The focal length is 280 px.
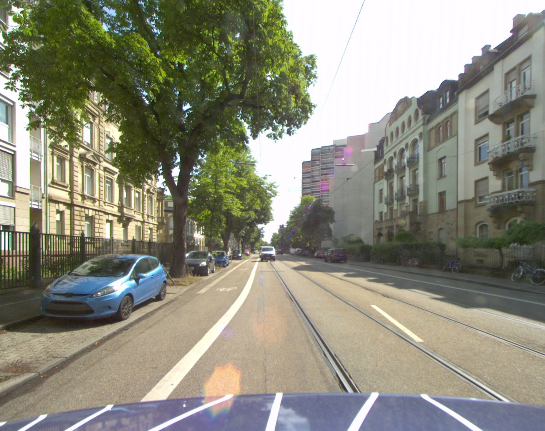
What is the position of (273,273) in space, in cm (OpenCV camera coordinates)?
(12, 386, 1824)

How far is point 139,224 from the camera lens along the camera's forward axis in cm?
3245

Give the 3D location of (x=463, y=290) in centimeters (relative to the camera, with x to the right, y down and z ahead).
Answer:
(782, 307, 1096)

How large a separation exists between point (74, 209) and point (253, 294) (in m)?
18.0

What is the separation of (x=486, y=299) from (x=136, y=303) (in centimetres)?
1069

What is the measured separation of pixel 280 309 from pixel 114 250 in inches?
473

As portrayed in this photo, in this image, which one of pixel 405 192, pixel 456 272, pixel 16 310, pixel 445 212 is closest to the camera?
pixel 16 310

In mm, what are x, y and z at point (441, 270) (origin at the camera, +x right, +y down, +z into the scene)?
(11437, 3698, 18410)

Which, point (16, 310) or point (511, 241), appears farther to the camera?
point (511, 241)

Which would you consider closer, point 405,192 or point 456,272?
point 456,272

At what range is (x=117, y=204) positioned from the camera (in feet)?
91.8

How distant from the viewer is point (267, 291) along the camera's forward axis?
10742 mm

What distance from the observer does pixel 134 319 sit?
6978 millimetres

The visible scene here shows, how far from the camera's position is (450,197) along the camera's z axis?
27262mm

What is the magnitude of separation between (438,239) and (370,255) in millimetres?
7561

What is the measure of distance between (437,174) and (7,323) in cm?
3347

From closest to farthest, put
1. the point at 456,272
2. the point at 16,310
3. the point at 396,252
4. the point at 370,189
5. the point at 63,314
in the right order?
the point at 63,314
the point at 16,310
the point at 456,272
the point at 396,252
the point at 370,189

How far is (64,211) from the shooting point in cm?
2047

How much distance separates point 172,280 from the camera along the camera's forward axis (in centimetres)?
1248

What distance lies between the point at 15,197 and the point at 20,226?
5.35 feet

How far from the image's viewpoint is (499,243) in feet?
48.7

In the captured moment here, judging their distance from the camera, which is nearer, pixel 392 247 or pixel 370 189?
pixel 392 247

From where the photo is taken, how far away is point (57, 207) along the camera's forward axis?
65.3 feet
